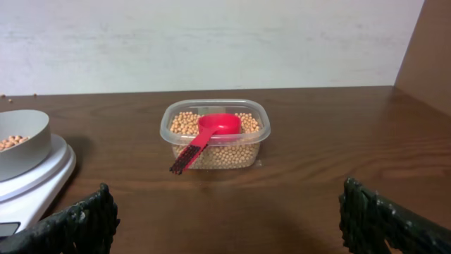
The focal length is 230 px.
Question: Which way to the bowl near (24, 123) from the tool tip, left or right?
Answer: left

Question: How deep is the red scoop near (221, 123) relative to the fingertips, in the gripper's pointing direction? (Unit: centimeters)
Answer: around 23.1 centimeters

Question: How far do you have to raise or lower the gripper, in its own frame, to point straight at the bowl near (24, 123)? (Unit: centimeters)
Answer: down: 6.5 centimeters

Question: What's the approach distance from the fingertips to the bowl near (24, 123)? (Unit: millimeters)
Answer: around 233 millimeters

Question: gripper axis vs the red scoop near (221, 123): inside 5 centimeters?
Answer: no

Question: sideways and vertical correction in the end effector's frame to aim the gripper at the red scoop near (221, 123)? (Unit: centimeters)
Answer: left: 0.4 centimeters and down: 6.4 centimeters

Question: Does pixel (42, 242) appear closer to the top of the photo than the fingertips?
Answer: no

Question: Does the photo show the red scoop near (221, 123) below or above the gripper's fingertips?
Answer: above

